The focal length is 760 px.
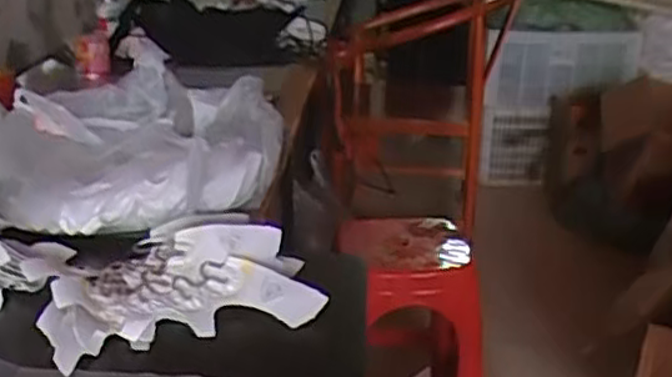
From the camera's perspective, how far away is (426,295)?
1.44 meters

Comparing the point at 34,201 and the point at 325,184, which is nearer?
the point at 34,201

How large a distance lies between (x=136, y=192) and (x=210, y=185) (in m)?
0.08

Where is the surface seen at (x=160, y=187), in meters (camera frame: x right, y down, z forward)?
(-0.178, -0.001, 0.773)

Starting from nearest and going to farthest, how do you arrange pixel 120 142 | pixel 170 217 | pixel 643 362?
pixel 170 217 < pixel 120 142 < pixel 643 362

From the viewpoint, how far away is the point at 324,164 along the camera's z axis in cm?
216.7

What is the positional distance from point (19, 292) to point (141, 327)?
0.13m

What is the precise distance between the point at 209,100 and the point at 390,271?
636 mm

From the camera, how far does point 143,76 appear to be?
37.14 inches

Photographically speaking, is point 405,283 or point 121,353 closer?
point 121,353

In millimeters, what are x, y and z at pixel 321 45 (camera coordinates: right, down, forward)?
(-34, -339, 1812)

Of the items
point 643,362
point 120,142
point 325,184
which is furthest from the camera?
point 325,184

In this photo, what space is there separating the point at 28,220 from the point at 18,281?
0.12 meters

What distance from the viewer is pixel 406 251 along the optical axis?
1528mm

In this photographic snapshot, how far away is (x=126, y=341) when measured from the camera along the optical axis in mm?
582

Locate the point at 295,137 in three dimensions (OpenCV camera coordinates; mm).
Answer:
(-107, -133, 2013)

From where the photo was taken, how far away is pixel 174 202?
0.77 m

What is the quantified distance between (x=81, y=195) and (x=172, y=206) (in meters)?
0.09

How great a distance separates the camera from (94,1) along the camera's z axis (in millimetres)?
1879

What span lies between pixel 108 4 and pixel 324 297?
1467 millimetres

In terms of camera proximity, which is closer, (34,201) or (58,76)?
(34,201)

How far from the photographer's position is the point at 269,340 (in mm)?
611

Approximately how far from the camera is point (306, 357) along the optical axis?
2.002ft
